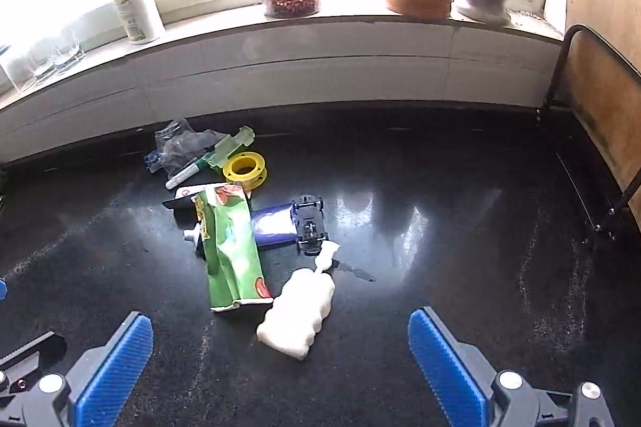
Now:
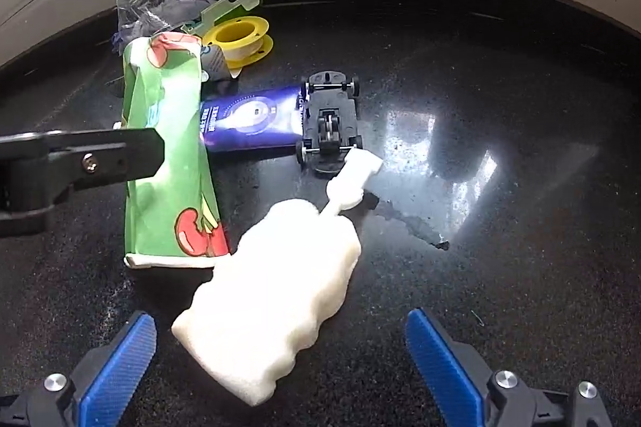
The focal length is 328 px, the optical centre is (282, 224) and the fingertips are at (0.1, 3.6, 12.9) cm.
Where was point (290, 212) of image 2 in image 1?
[301, 274]
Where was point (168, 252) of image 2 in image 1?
[254, 297]
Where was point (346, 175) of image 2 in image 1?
[322, 255]
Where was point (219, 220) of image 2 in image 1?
[264, 282]
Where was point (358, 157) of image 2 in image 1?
[327, 244]
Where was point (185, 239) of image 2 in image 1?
[260, 291]
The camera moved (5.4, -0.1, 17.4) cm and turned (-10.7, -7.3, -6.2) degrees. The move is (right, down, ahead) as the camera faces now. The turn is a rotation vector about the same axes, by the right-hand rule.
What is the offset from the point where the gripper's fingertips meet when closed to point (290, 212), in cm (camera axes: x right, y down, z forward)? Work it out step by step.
Match in image 1: (301, 274)
Lens distortion: small
Without the rotation = (301, 274) rotated by (10.7, 7.3, 6.2) degrees = (341, 217)
Parallax in x = 341 − 290 = 51 px
Pixels from centre = 341 − 282 = 59 px
Depth = (focal length × move right − pixels from centre × move ahead) ÷ parallax = (328 × 5.4 − 59 × 17.4) ÷ 51 = (1771.2 − 1026.6) ÷ 51 = 744.6 ÷ 51 = 14.6 cm
Right of the camera = (x − centre x) × depth ÷ focal length = (290 − 282) × 14.6 ÷ 328 = 0.4 cm
Down from the camera = (y − centre y) × depth ÷ focal length = (212 − 224) × 14.6 ÷ 328 = -0.5 cm
From the fingertips = (right, down, depth) − fingertips = (0.4, -0.5, 14.6) − (0.1, 3.6, 12.9) = (0.3, -4.1, 1.7) cm
Would the fingertips close on that exact spot? no
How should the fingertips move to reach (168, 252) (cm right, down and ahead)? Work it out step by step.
Match in image 1: (254, 297)
Lens distortion: small
Without the rotation = (254, 297) rotated by (10.7, 7.3, 6.2) degrees = (292, 233)
Parallax in x = 292 − 168 = 124 px
Pixels from centre = 292 − 282 = 10 px
Depth = (focal length × move right − pixels from centre × move ahead) ÷ parallax = (328 × 5.4 − 10 × 17.4) ÷ 124 = (1771.2 − 174) ÷ 124 = 1597.2 ÷ 124 = 12.9 cm
Right of the camera ≈ -4.7 cm
Down from the camera ≈ 1.2 cm
From the fingertips = (right, down, depth) − fingertips = (-4.7, 1.2, 12.9) − (0.1, 3.6, 12.9) = (-4.8, -2.4, 0.0) cm
Would the fingertips close on that exact spot? no
